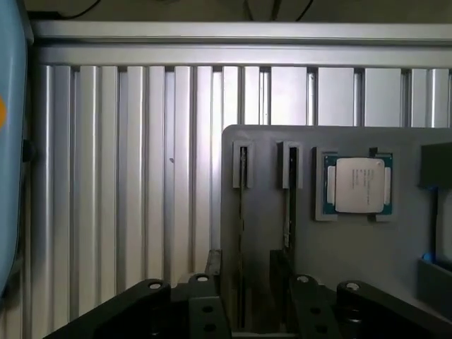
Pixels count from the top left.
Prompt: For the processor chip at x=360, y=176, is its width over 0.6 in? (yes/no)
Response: yes

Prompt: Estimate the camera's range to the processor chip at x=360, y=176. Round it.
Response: 8 in or so.

